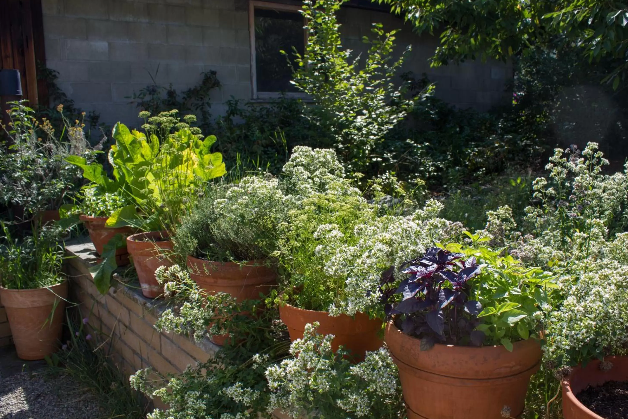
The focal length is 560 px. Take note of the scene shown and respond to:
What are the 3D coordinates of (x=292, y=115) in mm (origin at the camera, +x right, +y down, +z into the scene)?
(-297, -1272, 7582)

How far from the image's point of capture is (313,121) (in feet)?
23.1

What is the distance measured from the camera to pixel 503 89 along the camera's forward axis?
36.2 ft

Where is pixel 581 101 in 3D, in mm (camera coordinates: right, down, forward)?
(4619, -1862, 9621)

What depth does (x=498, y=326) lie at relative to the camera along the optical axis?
1.55 metres

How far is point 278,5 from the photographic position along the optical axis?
8059 mm

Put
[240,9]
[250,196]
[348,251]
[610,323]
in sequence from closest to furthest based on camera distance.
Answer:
[610,323] → [348,251] → [250,196] → [240,9]

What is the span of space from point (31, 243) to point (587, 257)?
3.52 metres

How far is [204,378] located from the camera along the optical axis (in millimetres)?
2314

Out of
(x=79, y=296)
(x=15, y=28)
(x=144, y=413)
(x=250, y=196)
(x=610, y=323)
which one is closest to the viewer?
(x=610, y=323)

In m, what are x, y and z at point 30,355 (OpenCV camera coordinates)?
(-1.96, 1.01, 3.88)

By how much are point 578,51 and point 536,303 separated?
27.9 ft

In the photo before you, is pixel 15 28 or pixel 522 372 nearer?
pixel 522 372

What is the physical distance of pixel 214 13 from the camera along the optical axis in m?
7.57

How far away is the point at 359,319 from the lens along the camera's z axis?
204cm

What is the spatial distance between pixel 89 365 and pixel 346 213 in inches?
89.3

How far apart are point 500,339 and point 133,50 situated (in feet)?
21.6

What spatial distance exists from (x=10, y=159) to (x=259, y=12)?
4.45 m

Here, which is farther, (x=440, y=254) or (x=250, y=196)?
(x=250, y=196)

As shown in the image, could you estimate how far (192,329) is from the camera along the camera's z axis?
104 inches

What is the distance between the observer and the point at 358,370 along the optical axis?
1709 millimetres

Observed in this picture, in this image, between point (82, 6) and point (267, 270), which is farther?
point (82, 6)

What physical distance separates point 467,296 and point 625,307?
1.37ft
